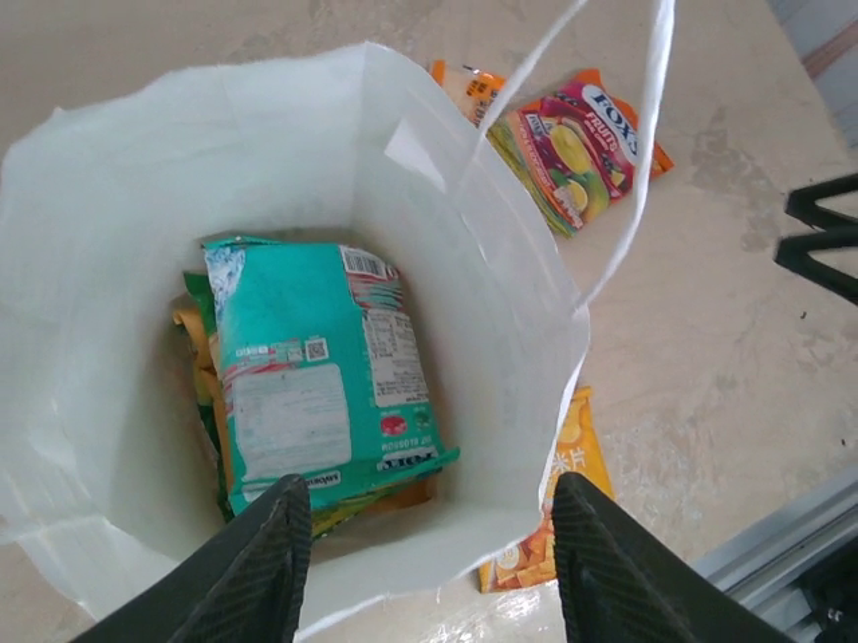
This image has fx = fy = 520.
**The teal packet at (x=326, y=391) vs the bag at (x=338, y=141), which is nearer the lens? Tell me briefly.**
The bag, by the look of it.

**More than 0.2 m wide: is that true of the teal packet at (x=326, y=391)? True or false?**
false

